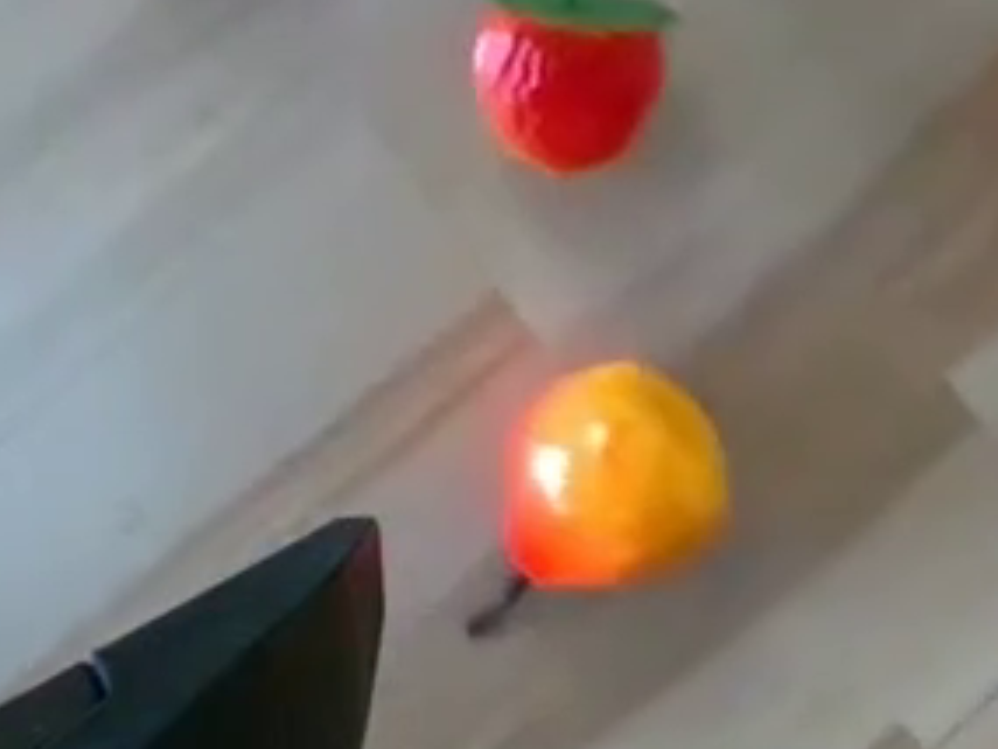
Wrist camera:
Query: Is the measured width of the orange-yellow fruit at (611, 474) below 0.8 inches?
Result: Nope.
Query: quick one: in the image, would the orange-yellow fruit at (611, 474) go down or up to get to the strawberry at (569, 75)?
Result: Up.
